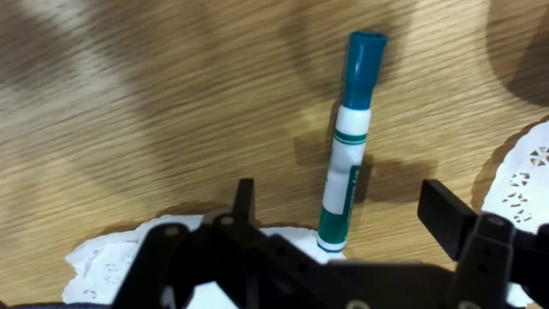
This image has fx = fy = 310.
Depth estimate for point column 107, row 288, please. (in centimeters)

25.7 centimeters.

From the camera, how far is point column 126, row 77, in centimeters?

16.5 centimeters.

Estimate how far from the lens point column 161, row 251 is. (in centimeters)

9.7 centimeters.

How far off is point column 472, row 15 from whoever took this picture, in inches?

5.6 inches.

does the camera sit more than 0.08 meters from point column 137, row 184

Yes.

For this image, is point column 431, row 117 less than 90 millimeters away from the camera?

No.

